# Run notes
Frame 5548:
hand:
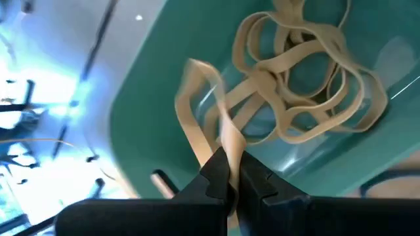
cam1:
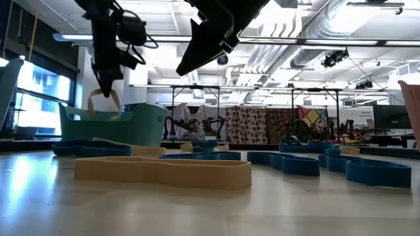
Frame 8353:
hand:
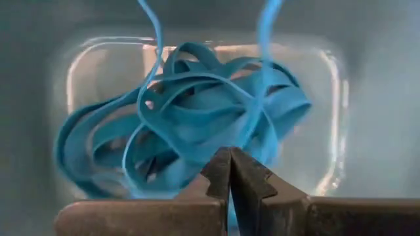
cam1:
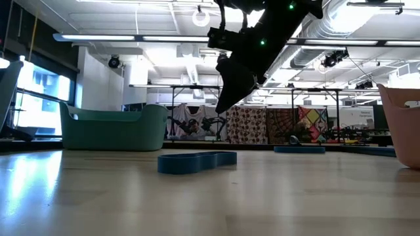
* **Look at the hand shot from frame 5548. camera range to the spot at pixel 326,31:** 187 mm
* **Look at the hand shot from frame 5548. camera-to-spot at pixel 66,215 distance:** 35 mm
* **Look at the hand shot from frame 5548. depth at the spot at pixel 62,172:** 2225 mm
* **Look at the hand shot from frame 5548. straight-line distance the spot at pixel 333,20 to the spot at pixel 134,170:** 237 mm
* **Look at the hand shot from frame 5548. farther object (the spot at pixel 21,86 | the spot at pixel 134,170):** the spot at pixel 21,86
